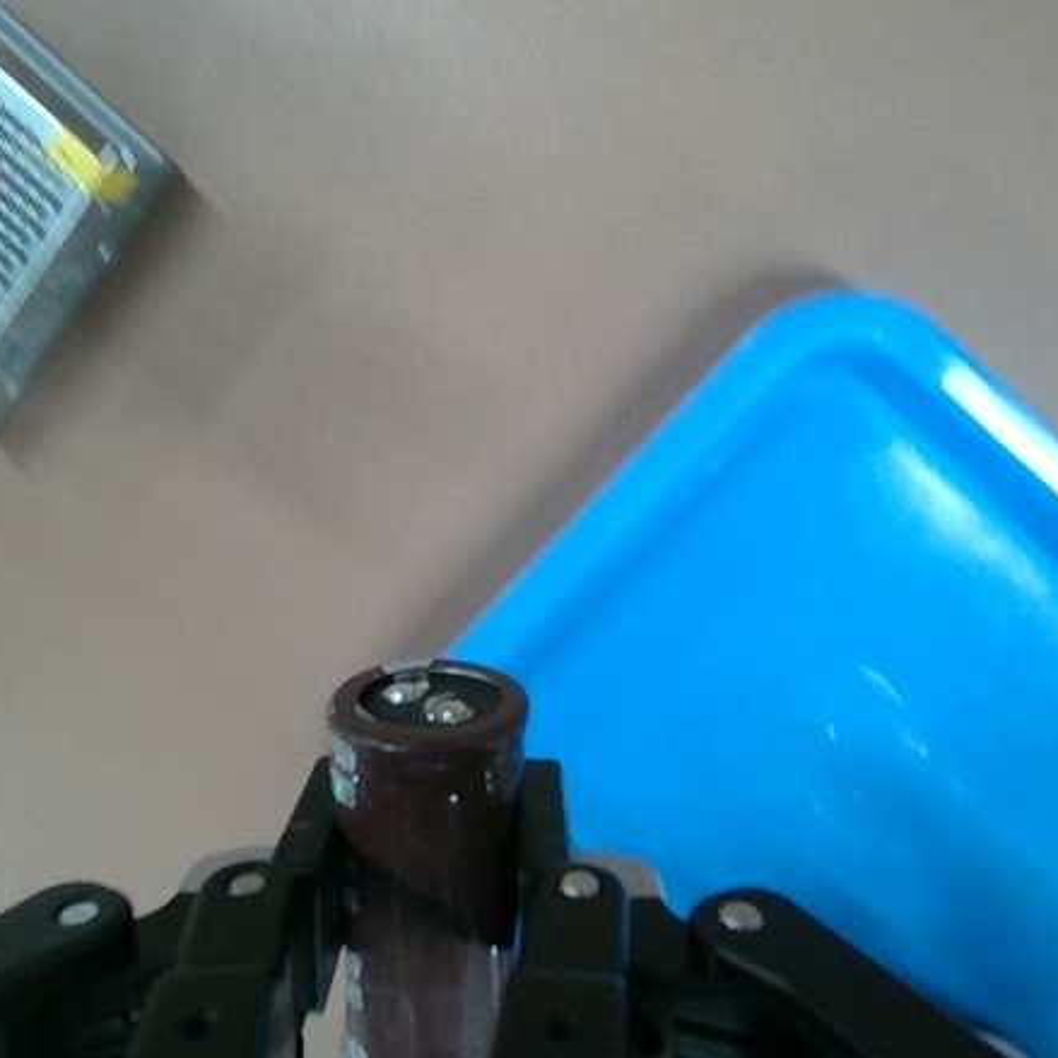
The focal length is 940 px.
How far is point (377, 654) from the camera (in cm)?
34.7
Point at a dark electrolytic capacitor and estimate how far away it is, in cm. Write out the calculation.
Location: (425, 733)
Opposite edges: (353, 860), (514, 860)
Size in pixels = 514 − 353 = 161 px
True size ≈ 2.3 cm
Distance from the camera = focal length × true size ÷ size in pixels = 940 × 2.3 ÷ 161 = 13.4 cm
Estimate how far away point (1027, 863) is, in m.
0.32
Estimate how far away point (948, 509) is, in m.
0.29
